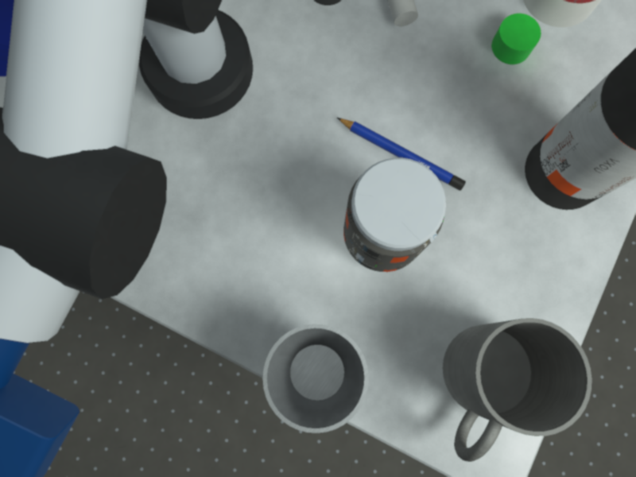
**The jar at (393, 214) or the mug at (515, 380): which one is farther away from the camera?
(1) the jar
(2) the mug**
2

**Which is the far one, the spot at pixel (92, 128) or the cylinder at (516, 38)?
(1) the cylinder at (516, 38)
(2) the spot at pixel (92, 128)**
1

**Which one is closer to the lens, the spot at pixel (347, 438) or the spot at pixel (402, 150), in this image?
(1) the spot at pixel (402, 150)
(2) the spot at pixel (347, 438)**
1

